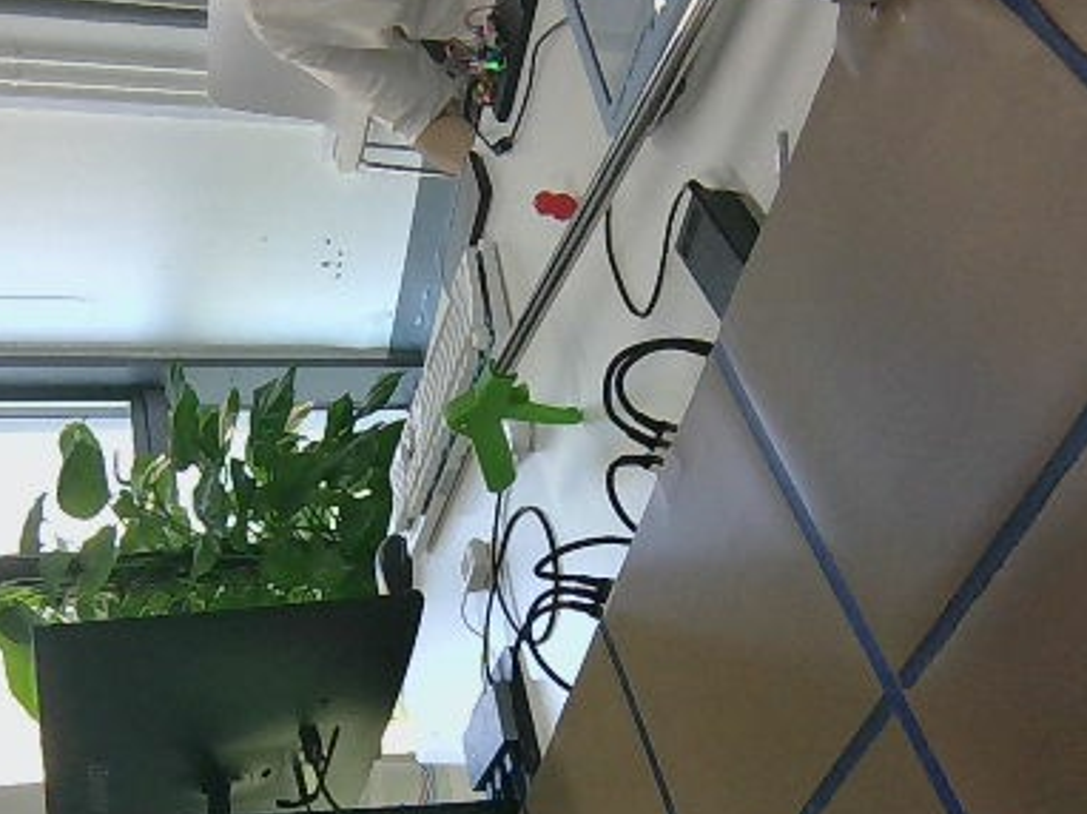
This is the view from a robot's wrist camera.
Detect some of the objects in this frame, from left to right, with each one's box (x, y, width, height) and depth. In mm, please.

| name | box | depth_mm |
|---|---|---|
| green plastic object | [444, 367, 139, 125] | 1073 |
| black power adapter | [464, 649, 77, 156] | 1276 |
| black cable | [492, 507, 137, 185] | 1023 |
| red plastic object | [532, 191, 46, 31] | 1109 |
| black cable | [603, 336, 108, 196] | 878 |
| black power adapter | [677, 182, 83, 134] | 815 |

